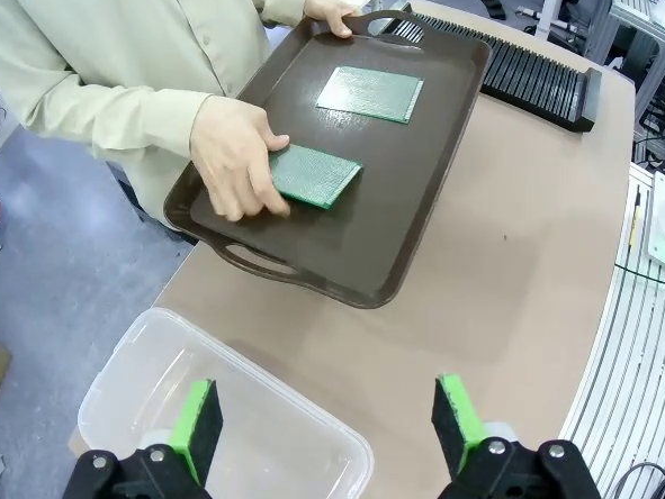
Operator: How far away does the point at 113,328 sit from the point where this was shot? Reply in plain English.
Robot: About 148.9 cm.
Operator: The point at 293,373 or the point at 645,94, farther from camera? Reply in plain English.
Robot: The point at 645,94 sits farther back.
Operator: Depth estimate for the point at 655,111, please. Reply in plain English.
Robot: The depth is 148.6 cm.
Operator: How far back from the lens is the point at 449,130? Reply in plain English.
Robot: Maybe 43.3 cm.
Operator: How far away from the viewer does the point at 583,262 sit? Reply in plain English.
Robot: That's 53.6 cm.
Operator: Looking at this photo, what's the depth of the point at 335,128? Reply in plain English.
Robot: I'd estimate 46.7 cm.
